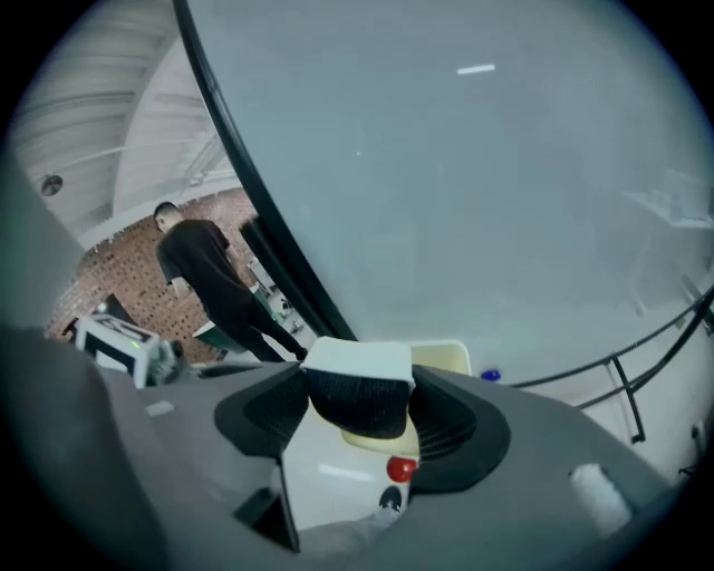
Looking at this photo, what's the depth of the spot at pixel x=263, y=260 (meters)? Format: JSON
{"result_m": 0.130}
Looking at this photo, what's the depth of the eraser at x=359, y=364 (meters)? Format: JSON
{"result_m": 0.076}
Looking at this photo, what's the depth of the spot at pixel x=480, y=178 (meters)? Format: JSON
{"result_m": 0.075}
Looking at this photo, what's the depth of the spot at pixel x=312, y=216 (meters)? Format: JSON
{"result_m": 0.111}
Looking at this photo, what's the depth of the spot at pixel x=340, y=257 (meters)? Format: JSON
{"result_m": 0.126}
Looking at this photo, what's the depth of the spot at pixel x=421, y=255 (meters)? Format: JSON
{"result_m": 0.112}
